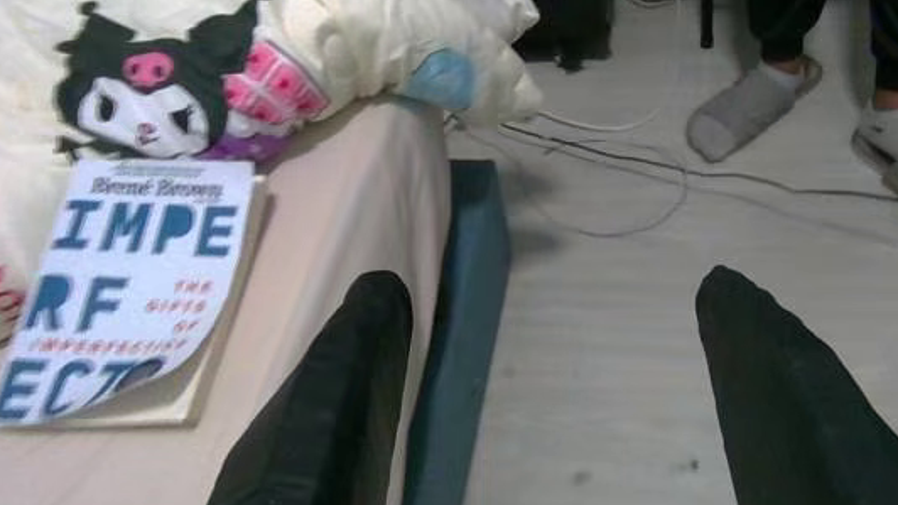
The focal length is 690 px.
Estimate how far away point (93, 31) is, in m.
0.62
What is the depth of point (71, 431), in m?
0.46
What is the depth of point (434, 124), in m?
0.74
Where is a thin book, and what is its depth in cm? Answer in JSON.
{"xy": [117, 293], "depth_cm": 50.5}
